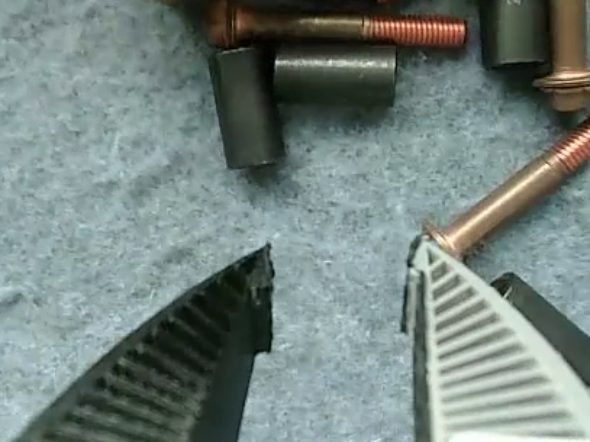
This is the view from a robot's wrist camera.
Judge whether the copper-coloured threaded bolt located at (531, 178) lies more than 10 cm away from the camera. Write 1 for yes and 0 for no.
1
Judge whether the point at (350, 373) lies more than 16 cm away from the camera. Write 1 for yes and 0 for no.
1
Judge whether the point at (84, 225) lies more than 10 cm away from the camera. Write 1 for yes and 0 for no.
1
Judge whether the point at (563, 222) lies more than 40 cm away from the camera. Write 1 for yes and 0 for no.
0
